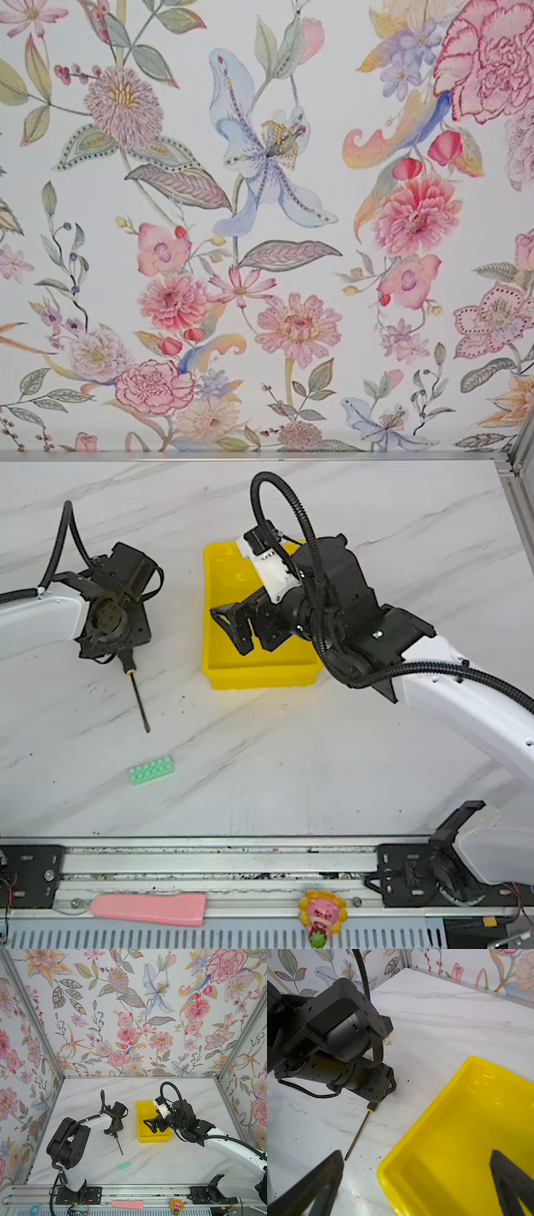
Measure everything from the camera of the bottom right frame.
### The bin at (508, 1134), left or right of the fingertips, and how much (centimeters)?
16.3 to the right

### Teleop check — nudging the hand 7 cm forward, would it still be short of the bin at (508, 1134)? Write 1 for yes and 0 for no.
1

